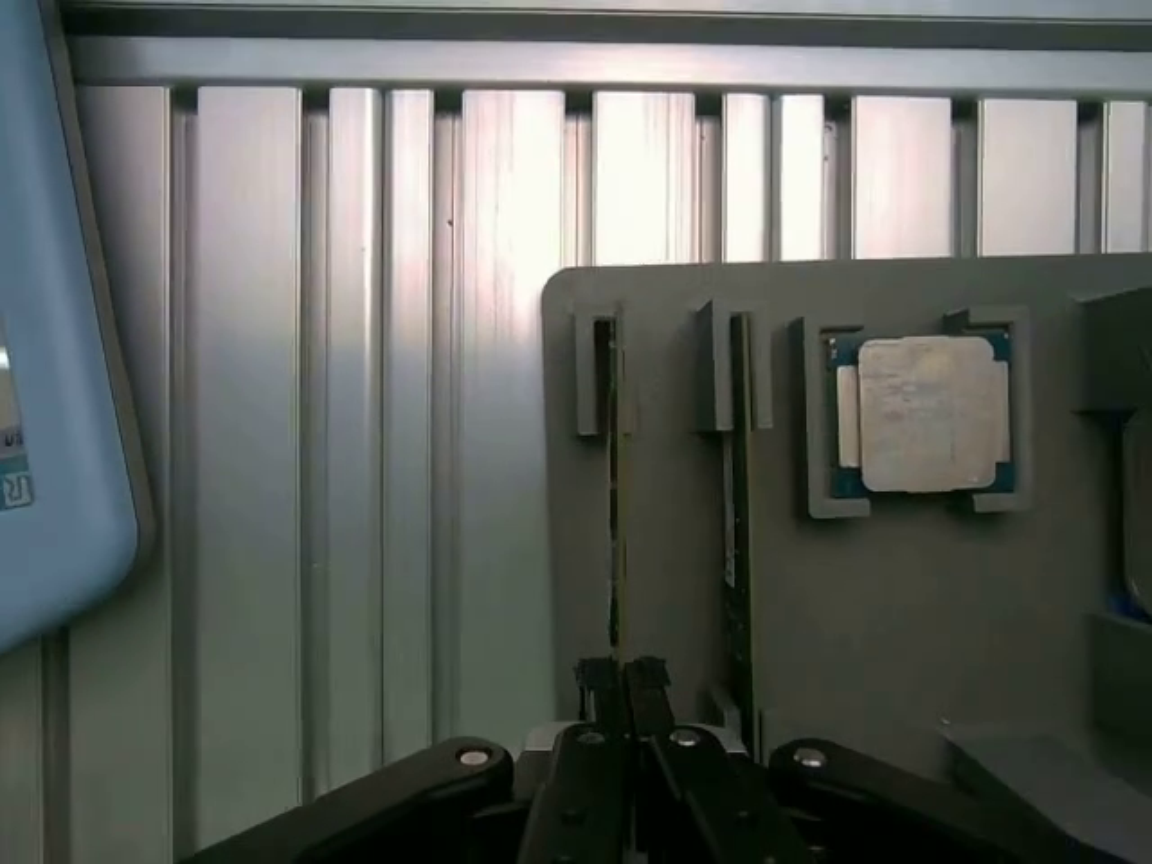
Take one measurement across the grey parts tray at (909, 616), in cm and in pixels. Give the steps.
Actual size ≈ 16.9 cm
Edges: (552, 524), (1117, 512)
Apparent size = √((1117 - 552)² + (524 - 512)²) = 565 px
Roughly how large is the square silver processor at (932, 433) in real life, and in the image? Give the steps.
Actual size ≈ 4.3 cm
Edges: (932, 337), (932, 492)
Apparent size = 492 - 337 = 155 px
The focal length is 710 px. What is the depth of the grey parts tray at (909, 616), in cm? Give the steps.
Depth = focal length · actual size / apparent size = 710 · 16.9 / 565 = 21.2 cm
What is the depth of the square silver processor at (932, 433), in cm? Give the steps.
Depth = focal length · actual size / apparent size = 710 · 4.3 / 155 = 19.7 cm
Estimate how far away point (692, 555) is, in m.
0.209
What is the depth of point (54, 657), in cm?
21.3
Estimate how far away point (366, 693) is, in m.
0.214
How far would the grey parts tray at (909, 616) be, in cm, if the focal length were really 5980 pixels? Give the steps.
Depth = focal length · actual size / apparent size = 5980 · 16.9 / 565 = 178.9 cm
